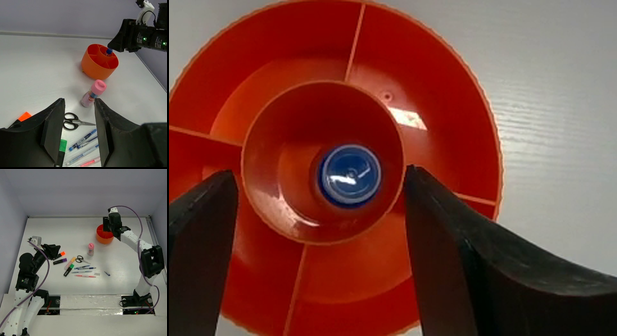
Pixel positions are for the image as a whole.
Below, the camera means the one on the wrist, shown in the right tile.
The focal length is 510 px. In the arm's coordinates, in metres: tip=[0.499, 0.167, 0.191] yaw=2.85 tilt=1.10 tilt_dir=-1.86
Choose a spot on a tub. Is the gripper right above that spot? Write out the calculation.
Tub: at (438, 99)
Where the gripper would land: (322, 185)
Gap right in the image ≈ 0.052 m
Gap up in the image ≈ 0.045 m
Image right, in the arm's axes = (cos(yaw), sin(yaw)) = (cos(2.85), sin(2.85)) = (-0.958, 0.287)
Image up, in the arm's axes = (-sin(yaw), cos(yaw)) = (-0.287, -0.958)
Move = gap right × image right + gap up × image up = 0.052 × (-0.958, 0.287) + 0.045 × (-0.287, -0.958) = (-0.063, -0.028) m
Target = tip + move = (0.499, 0.167) + (-0.063, -0.028) = (0.436, 0.139) m
Distance to move = √((-0.063)² + (-0.028)²) = 0.069 m
Lined up (within 0.02 m)? 0.069 ≥ 0.02, so no
